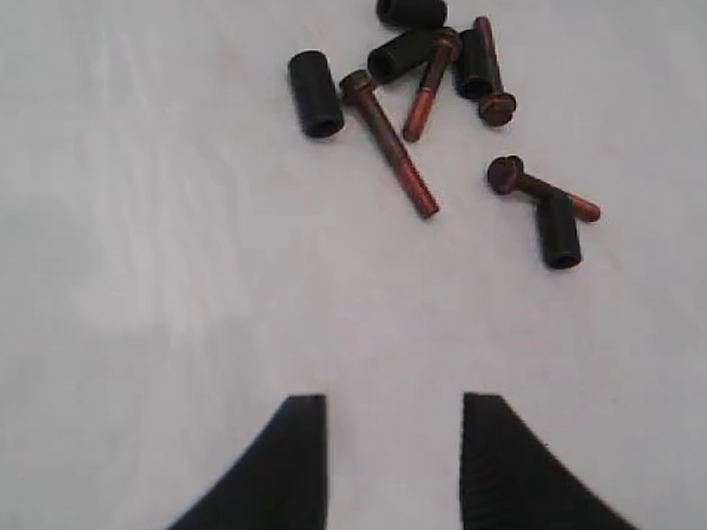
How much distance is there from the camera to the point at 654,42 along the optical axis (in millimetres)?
541

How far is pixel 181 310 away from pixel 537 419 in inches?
6.34

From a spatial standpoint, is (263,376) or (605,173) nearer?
(263,376)

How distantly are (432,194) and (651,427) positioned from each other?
156mm

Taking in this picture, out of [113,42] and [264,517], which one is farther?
[113,42]

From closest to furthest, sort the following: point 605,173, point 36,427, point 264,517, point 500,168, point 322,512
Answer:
point 264,517, point 322,512, point 36,427, point 500,168, point 605,173

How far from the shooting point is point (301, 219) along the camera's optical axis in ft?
0.994

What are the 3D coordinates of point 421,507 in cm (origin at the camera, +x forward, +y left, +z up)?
(27.3, -2.5, -9.0)

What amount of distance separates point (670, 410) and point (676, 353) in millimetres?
37

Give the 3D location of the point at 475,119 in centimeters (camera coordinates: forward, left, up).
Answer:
(39.0, -6.5, 7.9)

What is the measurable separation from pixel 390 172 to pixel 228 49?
0.090 metres

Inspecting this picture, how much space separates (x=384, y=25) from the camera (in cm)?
38.5

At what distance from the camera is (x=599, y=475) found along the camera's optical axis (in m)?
0.323

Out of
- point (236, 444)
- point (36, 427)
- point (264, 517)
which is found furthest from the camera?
point (236, 444)

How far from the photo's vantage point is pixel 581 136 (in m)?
0.434

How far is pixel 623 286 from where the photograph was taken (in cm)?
39.1

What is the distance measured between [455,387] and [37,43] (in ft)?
0.690

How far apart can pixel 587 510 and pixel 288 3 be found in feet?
1.044

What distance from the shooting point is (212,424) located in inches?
9.78

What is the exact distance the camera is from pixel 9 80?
26.8cm

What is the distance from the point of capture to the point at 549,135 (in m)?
0.418

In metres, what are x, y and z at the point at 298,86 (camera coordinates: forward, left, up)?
(0.323, 0.024, 0.079)

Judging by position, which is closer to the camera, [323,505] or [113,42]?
[323,505]
